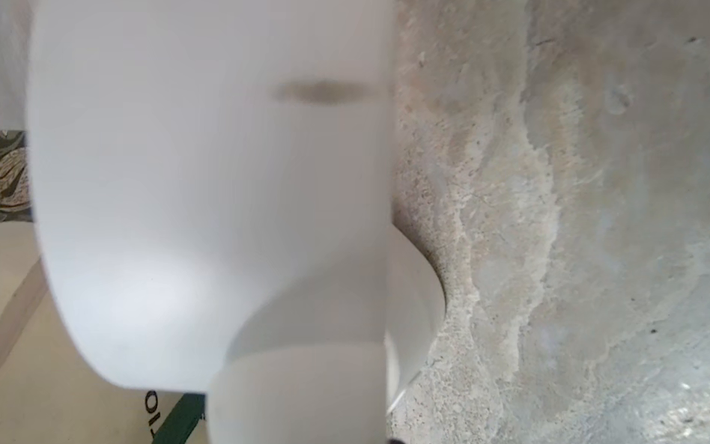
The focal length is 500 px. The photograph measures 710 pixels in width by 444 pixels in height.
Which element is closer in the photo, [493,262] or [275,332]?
[275,332]

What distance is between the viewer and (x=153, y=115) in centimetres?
6.0

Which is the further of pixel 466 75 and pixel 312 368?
pixel 466 75

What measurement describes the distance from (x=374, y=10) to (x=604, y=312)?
125 mm

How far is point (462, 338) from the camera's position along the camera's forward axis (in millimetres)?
194

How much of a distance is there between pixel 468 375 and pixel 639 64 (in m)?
0.123

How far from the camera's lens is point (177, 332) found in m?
0.066

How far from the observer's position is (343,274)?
61 millimetres

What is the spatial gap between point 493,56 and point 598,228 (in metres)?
0.055

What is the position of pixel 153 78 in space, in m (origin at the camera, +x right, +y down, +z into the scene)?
(-0.024, -0.016, 0.060)

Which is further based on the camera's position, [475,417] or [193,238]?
[475,417]

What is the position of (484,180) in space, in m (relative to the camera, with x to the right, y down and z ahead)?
(0.042, -0.013, 0.162)

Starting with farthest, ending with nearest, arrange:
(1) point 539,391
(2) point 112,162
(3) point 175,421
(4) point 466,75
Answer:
(3) point 175,421 > (1) point 539,391 > (4) point 466,75 > (2) point 112,162

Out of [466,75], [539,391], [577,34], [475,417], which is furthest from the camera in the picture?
[475,417]

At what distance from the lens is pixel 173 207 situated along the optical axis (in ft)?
0.200

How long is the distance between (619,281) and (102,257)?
13.3 centimetres

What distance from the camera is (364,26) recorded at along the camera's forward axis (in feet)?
0.193

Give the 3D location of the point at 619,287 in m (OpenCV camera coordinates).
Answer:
(0.075, 0.017, 0.144)

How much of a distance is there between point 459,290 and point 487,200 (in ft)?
0.122

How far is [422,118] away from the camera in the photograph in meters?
0.171

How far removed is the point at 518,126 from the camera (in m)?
0.148

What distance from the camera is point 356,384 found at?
63mm

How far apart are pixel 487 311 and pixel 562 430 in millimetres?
43
